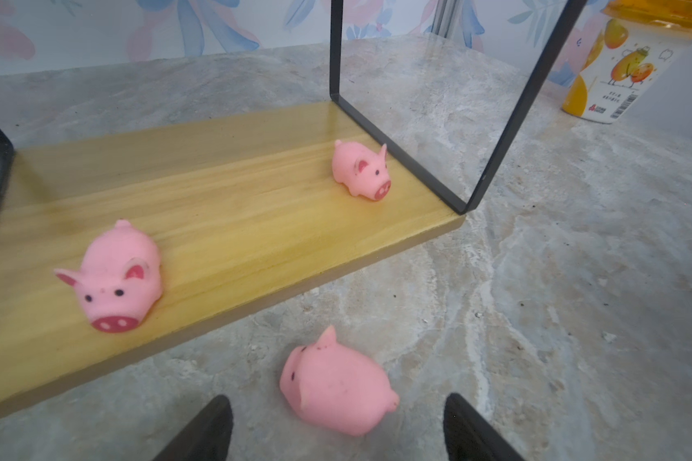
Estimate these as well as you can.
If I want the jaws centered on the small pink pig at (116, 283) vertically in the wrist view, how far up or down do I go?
up 2.3 cm

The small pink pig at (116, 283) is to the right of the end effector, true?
nope

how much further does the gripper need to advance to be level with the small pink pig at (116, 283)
3.9 cm

